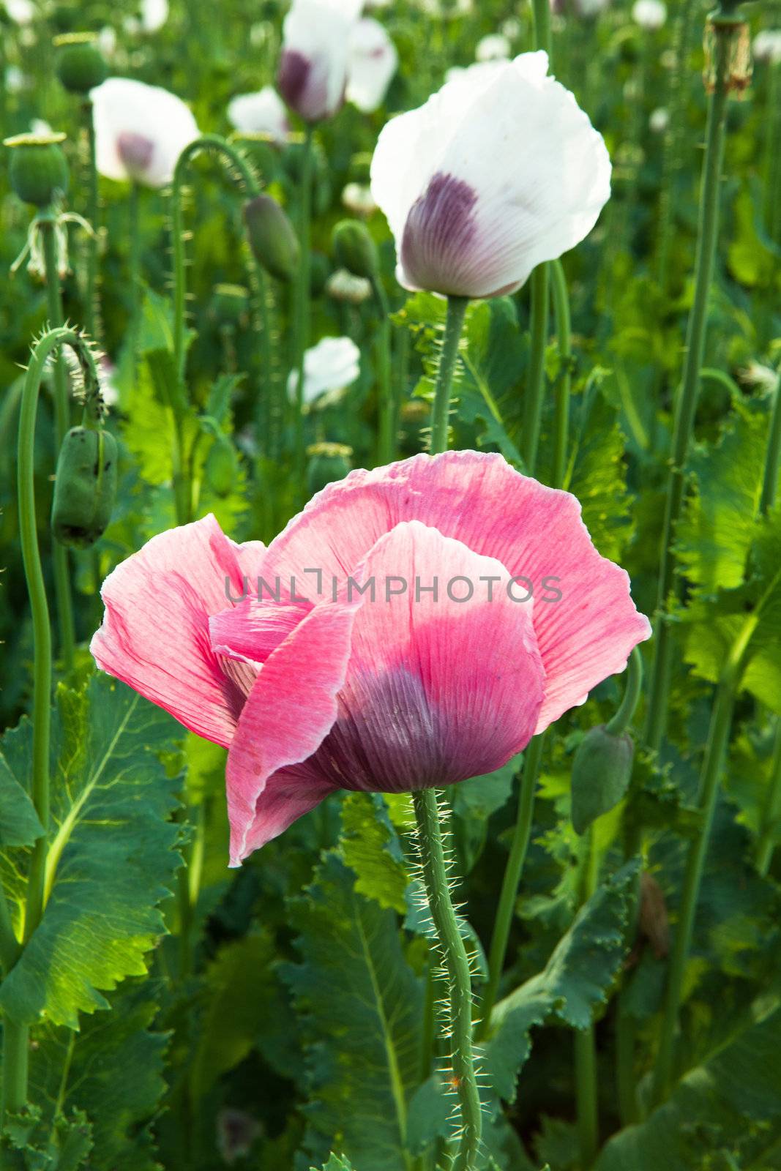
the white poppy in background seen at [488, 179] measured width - 57 mm.
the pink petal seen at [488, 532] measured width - 64 mm.
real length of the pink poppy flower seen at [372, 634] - 96 mm.
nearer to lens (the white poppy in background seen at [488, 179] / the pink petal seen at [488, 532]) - The pink petal.
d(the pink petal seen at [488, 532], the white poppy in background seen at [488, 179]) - 119 mm.
